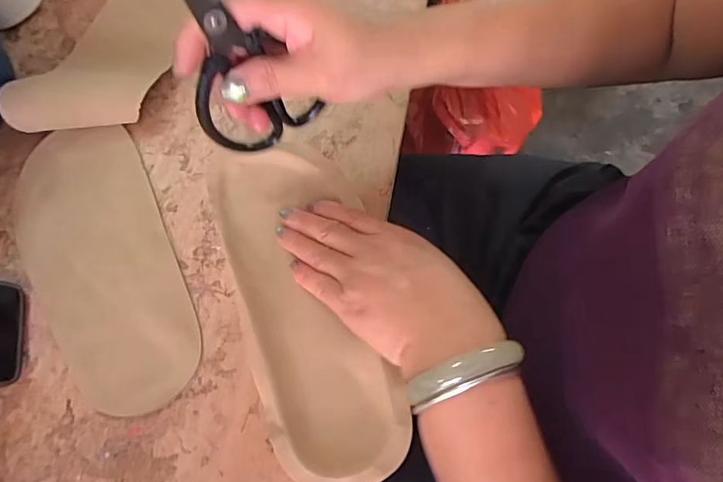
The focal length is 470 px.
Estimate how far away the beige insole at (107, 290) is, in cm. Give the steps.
Edges: (54, 132), (151, 412)
Real size ≈ 23.0 cm
Size in the image = √((151 - 54)² + (412 - 132)²) = 296 px
Distance from the camera = focal length × real size / size in the image = 470 × 23.0 / 296 = 36.5 cm
